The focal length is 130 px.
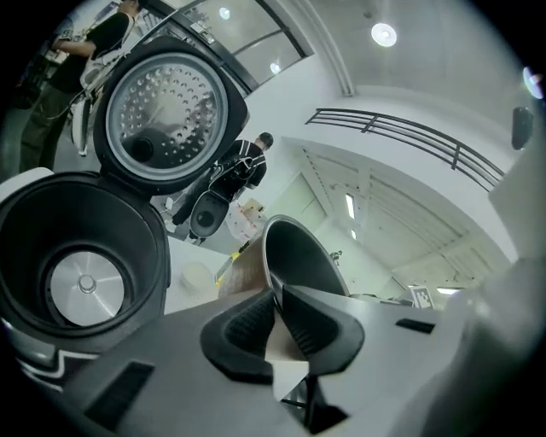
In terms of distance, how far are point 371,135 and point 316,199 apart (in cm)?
324.2

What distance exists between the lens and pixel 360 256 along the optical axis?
479.0 cm

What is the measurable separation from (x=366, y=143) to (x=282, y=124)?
1.951 m

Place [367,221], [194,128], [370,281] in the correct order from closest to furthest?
[194,128], [367,221], [370,281]

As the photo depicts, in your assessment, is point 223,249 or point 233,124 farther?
point 223,249

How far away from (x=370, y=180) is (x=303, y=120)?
84.96 inches

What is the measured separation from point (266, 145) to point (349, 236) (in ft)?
18.219

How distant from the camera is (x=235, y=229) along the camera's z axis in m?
2.635

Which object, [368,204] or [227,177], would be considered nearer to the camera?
[227,177]

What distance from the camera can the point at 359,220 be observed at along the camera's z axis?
12.358 feet

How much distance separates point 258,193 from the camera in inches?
133.39

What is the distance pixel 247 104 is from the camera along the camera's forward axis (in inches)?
80.96

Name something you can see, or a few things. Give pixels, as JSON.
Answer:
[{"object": "thin pot wall", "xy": [299, 255]}]

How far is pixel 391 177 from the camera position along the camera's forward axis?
1266 mm

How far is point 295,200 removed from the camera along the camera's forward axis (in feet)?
13.927

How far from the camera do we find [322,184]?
411.9 cm

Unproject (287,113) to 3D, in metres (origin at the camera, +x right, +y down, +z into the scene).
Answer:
(0.272, -2.465, 2.454)

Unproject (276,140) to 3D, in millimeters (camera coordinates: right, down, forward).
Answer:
(38, -1912, 2760)
